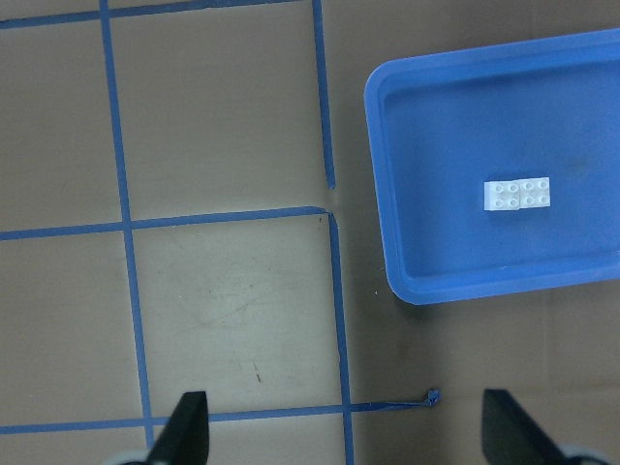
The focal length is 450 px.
pixel [374, 415] distance from lens = 536 mm
pixel [379, 48] depth (from camera) = 506 mm
camera depth of pixel [558, 39] = 466 mm
camera depth of pixel [510, 61] = 483 mm
pixel [227, 350] distance from viewpoint = 534 mm
sensor-to-pixel [188, 254] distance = 527 mm
